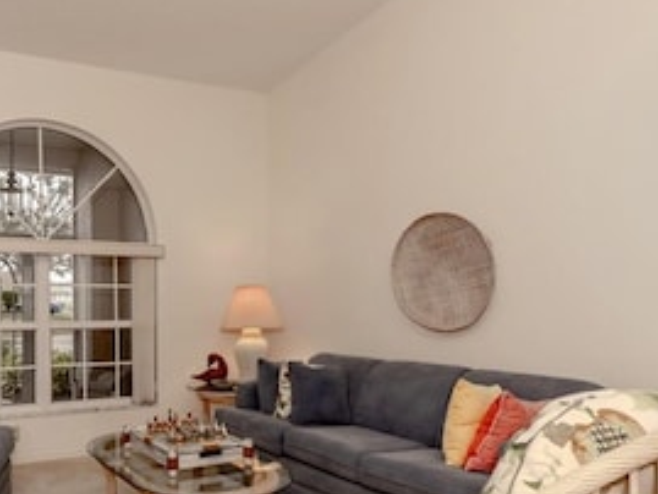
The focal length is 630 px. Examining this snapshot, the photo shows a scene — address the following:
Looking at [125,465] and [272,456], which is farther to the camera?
[272,456]

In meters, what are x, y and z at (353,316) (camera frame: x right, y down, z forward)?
(0.13, 0.52, 4.71)

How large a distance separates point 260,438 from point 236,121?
294 centimetres

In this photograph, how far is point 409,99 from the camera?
14.7 ft

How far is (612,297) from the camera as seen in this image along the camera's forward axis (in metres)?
3.37

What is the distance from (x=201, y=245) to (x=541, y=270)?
2.66 metres

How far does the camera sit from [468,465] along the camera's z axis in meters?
2.96

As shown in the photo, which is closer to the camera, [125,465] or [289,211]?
[125,465]

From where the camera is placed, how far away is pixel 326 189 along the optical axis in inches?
200

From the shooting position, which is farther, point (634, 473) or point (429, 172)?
point (429, 172)

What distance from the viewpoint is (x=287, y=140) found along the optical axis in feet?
18.2

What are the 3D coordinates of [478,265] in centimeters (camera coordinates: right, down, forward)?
(76, 15, 393)

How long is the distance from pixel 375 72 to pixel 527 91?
1.20 m

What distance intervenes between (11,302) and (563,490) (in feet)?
14.1

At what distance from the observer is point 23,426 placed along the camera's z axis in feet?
13.6

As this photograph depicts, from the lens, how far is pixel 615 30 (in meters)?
3.51

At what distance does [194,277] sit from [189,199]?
2.12 ft

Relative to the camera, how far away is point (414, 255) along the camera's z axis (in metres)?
4.30

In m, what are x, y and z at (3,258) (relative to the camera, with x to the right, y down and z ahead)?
(-2.44, 0.05, 4.37)

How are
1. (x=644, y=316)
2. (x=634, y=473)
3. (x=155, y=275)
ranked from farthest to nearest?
1. (x=155, y=275)
2. (x=644, y=316)
3. (x=634, y=473)

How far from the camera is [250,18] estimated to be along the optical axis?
4.53 m

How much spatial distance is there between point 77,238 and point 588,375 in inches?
138

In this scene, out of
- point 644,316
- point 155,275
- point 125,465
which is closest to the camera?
point 125,465
